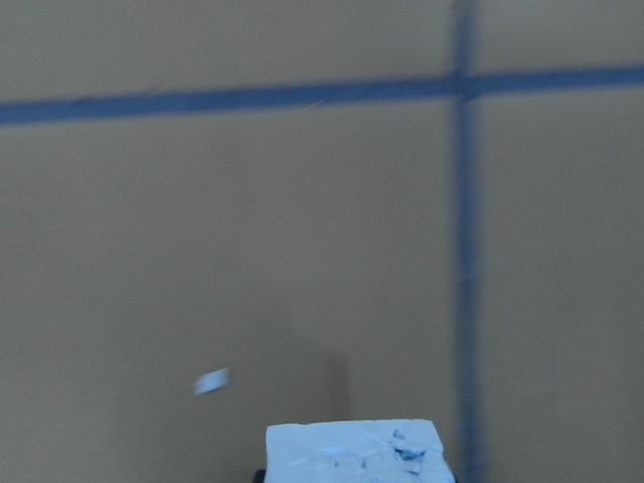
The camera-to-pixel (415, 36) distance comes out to 22 cm.
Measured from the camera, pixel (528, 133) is 22 cm away.
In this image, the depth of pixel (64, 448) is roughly 20 cm.
